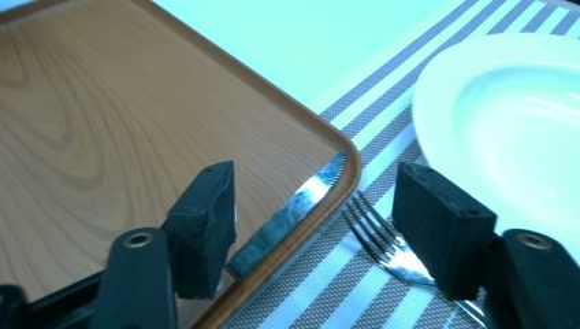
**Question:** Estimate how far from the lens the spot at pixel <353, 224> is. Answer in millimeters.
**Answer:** 184 mm from the camera.

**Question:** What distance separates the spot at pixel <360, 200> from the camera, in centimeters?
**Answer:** I'd estimate 19.3 cm.

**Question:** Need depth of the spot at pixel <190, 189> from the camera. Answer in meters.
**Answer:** Around 0.083 m.

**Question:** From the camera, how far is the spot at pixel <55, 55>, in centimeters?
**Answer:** Looks like 27.8 cm.

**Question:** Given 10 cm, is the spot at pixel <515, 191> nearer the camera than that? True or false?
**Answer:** false

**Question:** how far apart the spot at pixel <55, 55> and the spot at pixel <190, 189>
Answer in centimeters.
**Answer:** About 29.5 cm.

